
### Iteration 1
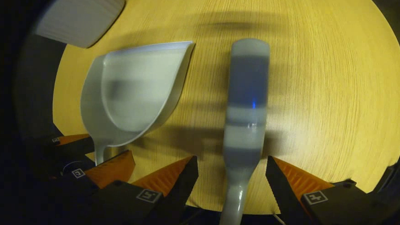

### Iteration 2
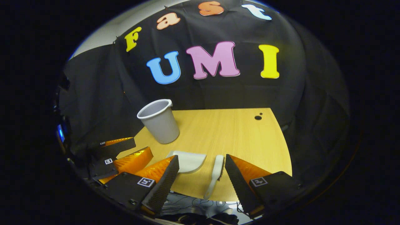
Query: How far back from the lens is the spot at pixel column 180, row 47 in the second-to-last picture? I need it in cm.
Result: 19.2 cm
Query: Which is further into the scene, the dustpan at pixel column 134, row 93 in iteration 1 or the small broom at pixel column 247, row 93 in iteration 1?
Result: The dustpan
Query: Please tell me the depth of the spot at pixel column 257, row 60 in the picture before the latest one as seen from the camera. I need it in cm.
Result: 12.4 cm
